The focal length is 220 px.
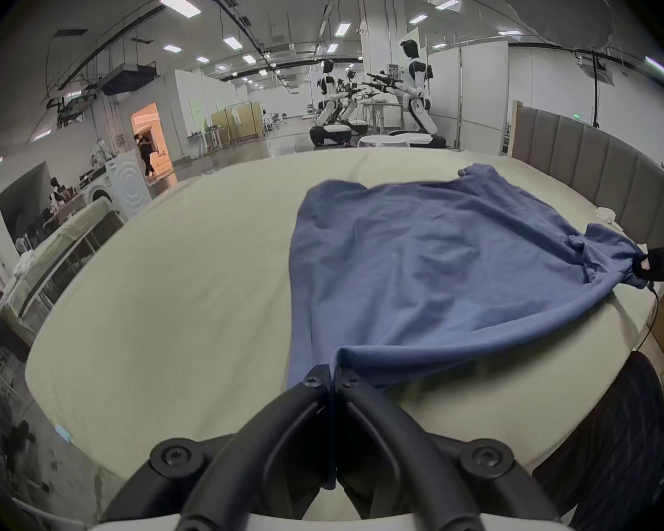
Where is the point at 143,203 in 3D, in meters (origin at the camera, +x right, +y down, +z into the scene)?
(-2.237, -0.757, 1.921)

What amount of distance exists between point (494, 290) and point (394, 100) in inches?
154.14

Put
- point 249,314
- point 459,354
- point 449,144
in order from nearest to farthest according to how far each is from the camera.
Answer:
point 459,354 → point 249,314 → point 449,144

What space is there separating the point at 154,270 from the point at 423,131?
2.919 meters

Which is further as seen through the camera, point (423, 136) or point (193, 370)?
point (423, 136)

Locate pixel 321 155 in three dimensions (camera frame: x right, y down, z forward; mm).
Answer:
(-45, -471, 870)

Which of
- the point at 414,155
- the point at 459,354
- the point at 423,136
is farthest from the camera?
the point at 423,136

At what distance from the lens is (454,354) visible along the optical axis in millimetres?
139

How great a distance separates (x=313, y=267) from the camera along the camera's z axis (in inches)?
10.54

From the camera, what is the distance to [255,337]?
21.4 cm

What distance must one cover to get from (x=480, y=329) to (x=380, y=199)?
0.317 meters

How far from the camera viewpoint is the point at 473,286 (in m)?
0.214

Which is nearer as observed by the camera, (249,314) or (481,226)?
(249,314)

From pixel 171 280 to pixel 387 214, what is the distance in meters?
0.384

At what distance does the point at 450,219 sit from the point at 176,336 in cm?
43.0

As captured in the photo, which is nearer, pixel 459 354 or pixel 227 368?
pixel 459 354

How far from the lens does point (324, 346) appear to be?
0.599 ft

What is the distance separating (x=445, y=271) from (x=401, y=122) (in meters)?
5.093

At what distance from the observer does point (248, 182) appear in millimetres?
670

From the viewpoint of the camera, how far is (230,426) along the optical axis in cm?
14.1

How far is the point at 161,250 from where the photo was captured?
394 millimetres

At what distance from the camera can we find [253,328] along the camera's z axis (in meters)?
0.223

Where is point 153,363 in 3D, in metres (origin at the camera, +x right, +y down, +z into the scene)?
(-0.211, 0.114, 0.186)
